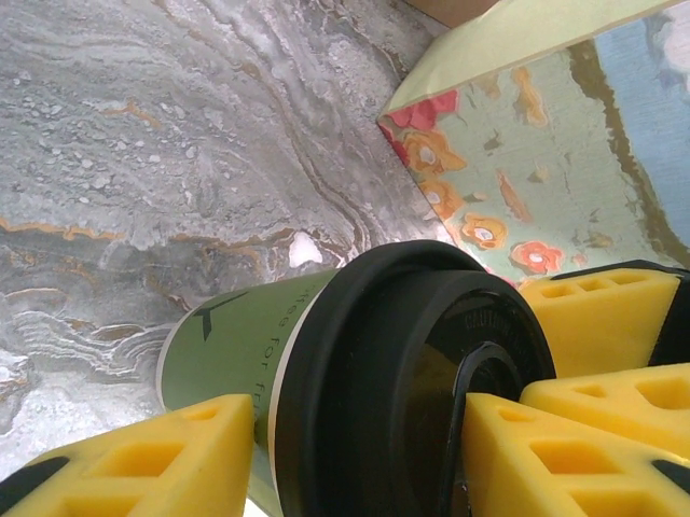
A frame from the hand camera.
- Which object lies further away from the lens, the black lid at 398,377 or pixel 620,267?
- pixel 620,267
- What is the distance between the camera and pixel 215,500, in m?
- approx. 0.070 m
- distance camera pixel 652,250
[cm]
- approx. 23.4 cm
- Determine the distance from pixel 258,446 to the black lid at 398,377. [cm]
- approx. 3.9 cm
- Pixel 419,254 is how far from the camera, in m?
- approx. 0.105 m
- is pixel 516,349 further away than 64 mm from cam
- yes
